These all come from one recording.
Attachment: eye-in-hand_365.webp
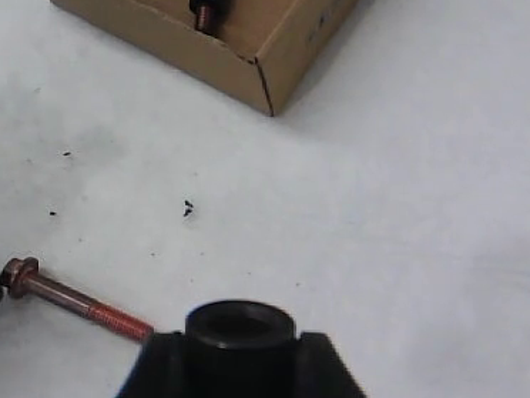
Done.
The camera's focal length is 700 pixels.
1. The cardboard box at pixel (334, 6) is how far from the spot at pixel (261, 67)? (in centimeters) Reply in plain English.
The 3D distance between the spot at pixel (261, 67) and the cardboard box at pixel (334, 6) comes to 6.1 centimetres.
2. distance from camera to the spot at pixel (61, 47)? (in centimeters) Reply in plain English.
Seen from the camera, the spot at pixel (61, 47) lies at a depth of 37.3 centimetres.
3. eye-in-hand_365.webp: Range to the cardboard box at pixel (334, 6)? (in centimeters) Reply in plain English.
Seen from the camera, the cardboard box at pixel (334, 6) lies at a depth of 33.3 centimetres.
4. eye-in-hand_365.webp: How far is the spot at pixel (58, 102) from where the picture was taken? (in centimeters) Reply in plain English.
The spot at pixel (58, 102) lies at roughly 36.2 centimetres from the camera.
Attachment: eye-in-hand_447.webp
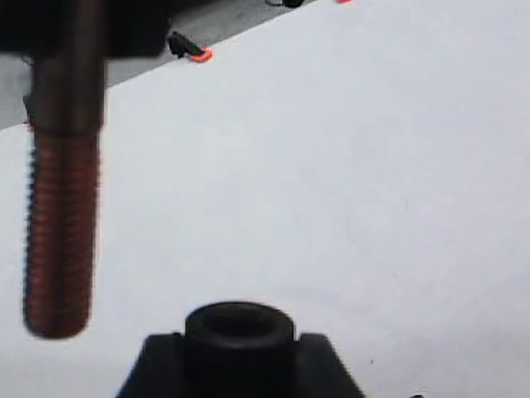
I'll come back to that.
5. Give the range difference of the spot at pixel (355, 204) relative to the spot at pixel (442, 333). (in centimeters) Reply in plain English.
The spot at pixel (355, 204) is farther from the camera than the spot at pixel (442, 333) by 9.0 centimetres.
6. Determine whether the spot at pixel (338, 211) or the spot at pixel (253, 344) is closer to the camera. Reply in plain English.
When the spot at pixel (338, 211) and the spot at pixel (253, 344) are compared by distance to the camera, the closer is the spot at pixel (253, 344).
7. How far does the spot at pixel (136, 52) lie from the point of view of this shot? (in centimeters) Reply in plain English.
The spot at pixel (136, 52) is at a depth of 8.7 centimetres.
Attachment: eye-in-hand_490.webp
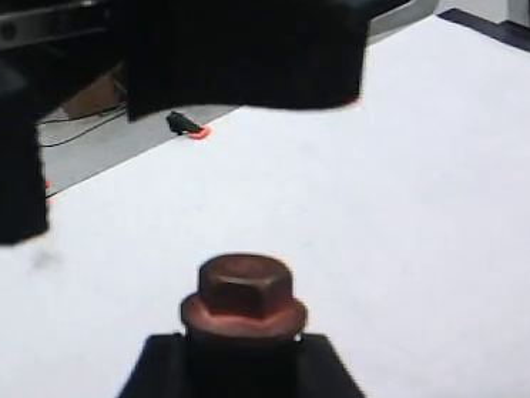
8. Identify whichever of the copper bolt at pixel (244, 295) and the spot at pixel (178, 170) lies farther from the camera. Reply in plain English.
Measured from the camera, the farther of the copper bolt at pixel (244, 295) and the spot at pixel (178, 170) is the spot at pixel (178, 170).
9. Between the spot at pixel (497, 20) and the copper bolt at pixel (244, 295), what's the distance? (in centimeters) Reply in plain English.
The segment joining the spot at pixel (497, 20) and the copper bolt at pixel (244, 295) has a length of 68.9 centimetres.
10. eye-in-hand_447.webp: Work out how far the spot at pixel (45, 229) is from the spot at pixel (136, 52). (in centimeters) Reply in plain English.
The estimated distance from the spot at pixel (136, 52) to the spot at pixel (45, 229) is 2.7 centimetres.
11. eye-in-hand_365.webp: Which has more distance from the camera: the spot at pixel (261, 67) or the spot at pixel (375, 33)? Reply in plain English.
Of the pair the spot at pixel (375, 33) and the spot at pixel (261, 67), the one farther out is the spot at pixel (375, 33).
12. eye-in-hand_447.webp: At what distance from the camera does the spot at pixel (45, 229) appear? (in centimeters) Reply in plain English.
The spot at pixel (45, 229) has a depth from the camera of 9.3 centimetres.
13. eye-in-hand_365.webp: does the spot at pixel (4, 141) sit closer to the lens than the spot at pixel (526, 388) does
No.
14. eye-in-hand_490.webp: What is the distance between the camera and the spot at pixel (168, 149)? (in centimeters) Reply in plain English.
The z-distance from the camera to the spot at pixel (168, 149) is 69.0 centimetres.
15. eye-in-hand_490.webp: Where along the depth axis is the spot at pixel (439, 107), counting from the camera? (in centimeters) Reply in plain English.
The distance between the lens and the spot at pixel (439, 107) is 62.3 centimetres.
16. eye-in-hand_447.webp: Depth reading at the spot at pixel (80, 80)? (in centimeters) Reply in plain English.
The camera's distance to the spot at pixel (80, 80) comes out to 8.7 centimetres.
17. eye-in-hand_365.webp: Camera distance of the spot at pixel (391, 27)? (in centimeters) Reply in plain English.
The distance between the lens and the spot at pixel (391, 27) is 35.1 centimetres.
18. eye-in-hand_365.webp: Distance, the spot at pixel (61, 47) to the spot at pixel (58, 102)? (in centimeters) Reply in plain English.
The vector from the spot at pixel (61, 47) to the spot at pixel (58, 102) has a length of 3.3 centimetres.
